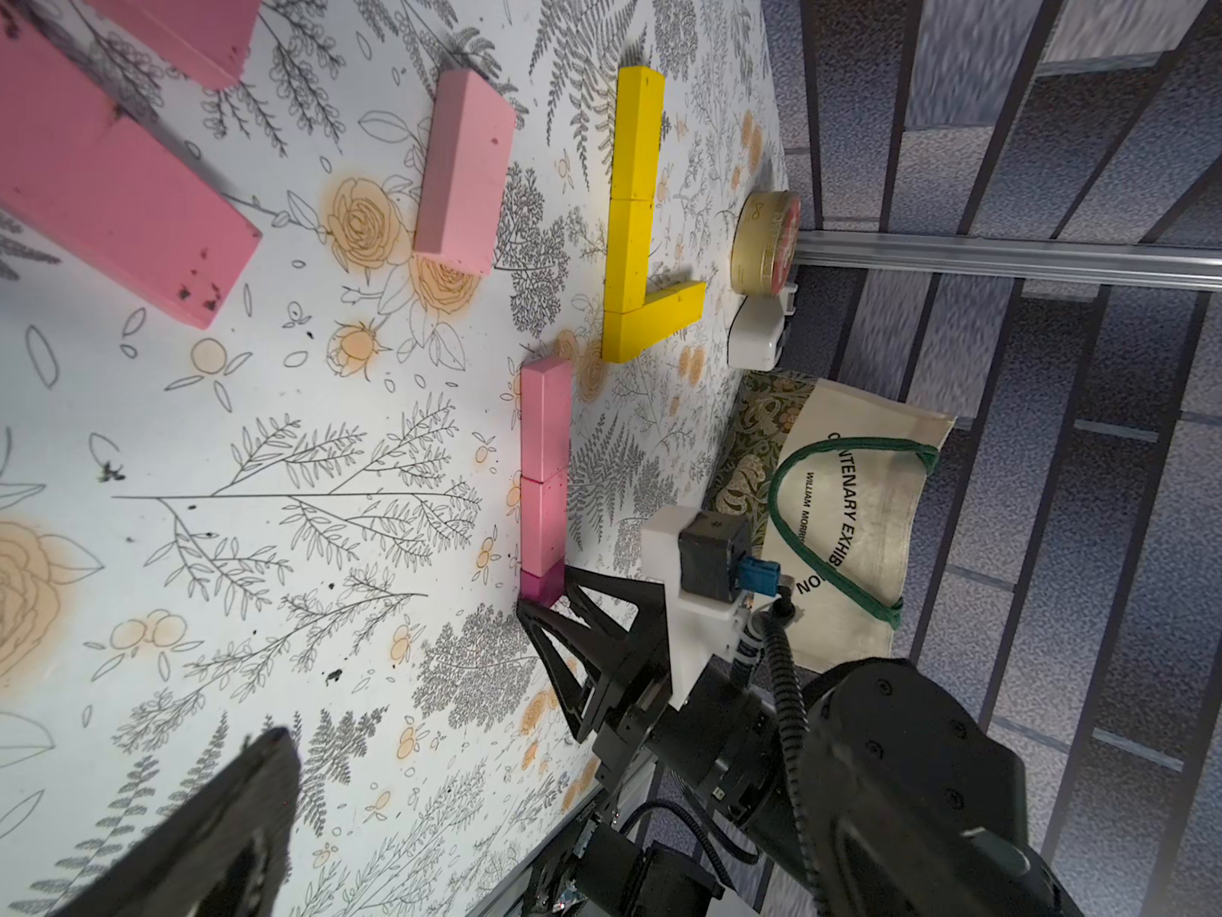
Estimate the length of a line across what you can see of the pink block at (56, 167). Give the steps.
Real size: about 2.9 cm
Edges: (22, 220), (103, 94)
Size in pixels = sqrt((103 - 22)^2 + (220 - 94)^2) = 150 px
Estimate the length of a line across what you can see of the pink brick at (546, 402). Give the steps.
Real size: about 6.2 cm
Edges: (546, 358), (546, 479)
Size in pixels = 479 - 358 = 121 px
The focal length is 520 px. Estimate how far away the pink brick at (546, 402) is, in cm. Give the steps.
Depth = focal length * real size / size in pixels = 520 * 6.2 / 121 = 26.6 cm
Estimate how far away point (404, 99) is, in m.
0.17
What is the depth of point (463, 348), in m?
0.23
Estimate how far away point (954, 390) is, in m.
0.70
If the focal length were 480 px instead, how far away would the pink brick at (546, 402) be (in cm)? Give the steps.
Depth = focal length * real size / size in pixels = 480 * 6.2 / 121 = 24.6 cm
